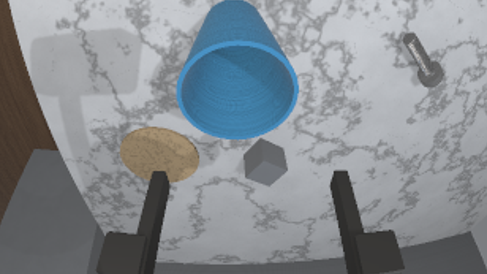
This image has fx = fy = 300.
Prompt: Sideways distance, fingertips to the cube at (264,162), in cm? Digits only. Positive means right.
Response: 1.8

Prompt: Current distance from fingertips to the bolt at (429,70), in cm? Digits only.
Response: 25.6

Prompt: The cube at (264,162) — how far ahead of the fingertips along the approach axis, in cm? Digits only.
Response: 14.2

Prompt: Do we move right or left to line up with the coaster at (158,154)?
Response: left

